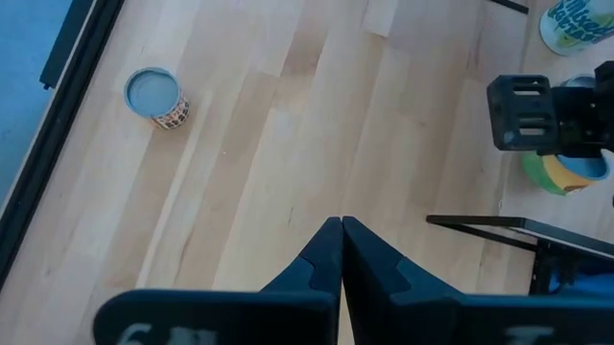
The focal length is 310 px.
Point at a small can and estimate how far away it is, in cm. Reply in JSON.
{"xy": [154, 96], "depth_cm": 38.0}
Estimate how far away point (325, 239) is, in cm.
8.5
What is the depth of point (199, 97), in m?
0.441
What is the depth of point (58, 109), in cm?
39.6
